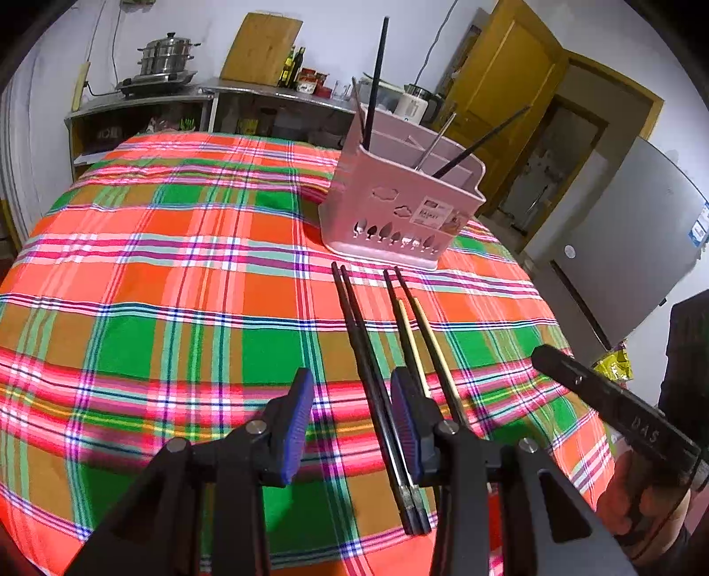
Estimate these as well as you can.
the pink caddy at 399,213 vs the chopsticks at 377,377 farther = pink caddy
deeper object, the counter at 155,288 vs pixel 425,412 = counter at 155,288
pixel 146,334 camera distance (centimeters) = 14.7
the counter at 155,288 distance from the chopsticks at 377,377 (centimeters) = 18.1
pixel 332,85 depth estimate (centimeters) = 117.5
